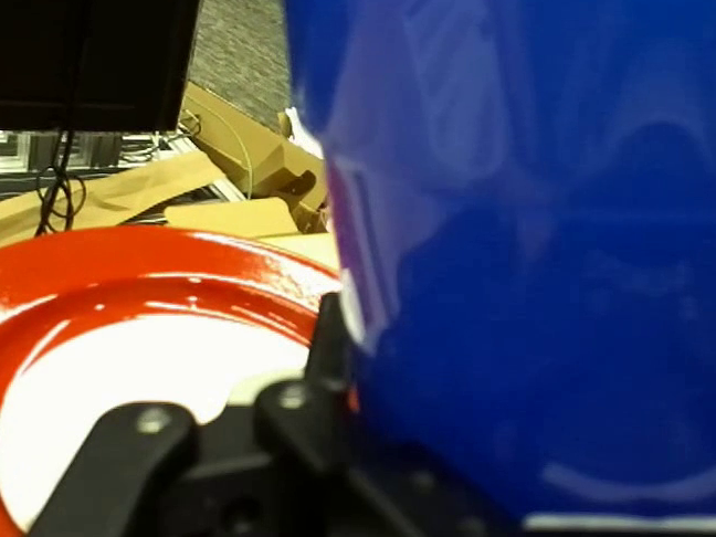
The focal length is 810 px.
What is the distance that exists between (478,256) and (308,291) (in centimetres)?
36.8

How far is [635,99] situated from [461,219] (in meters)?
0.023

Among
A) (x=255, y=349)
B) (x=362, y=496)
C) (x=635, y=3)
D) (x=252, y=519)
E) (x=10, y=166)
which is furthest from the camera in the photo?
(x=10, y=166)

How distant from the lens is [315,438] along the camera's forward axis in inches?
4.30

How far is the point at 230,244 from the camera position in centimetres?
47.7

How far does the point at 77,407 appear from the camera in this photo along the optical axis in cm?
35.2

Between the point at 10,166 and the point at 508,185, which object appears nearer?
the point at 508,185

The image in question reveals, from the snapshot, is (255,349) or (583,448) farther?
(255,349)

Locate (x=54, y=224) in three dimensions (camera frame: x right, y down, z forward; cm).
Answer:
(-39.3, -5.7, 107.6)

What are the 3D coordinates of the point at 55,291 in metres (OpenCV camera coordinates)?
(-0.148, 0.011, 0.409)

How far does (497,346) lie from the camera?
96mm

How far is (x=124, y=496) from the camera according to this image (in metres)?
0.097

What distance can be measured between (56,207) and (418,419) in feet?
3.491

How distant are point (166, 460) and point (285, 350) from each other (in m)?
0.314

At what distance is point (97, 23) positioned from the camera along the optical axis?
36.26 inches

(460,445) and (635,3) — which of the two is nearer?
(635,3)

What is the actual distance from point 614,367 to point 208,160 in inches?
105.77

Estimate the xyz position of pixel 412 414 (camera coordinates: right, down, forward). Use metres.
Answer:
(0.007, 0.020, 0.110)

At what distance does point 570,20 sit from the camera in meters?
0.072

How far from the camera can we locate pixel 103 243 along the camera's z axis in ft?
1.462

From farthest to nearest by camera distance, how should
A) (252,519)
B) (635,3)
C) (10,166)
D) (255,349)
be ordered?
(10,166) → (255,349) → (252,519) → (635,3)

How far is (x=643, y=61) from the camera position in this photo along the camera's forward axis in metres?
0.072

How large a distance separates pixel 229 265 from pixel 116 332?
0.264 ft
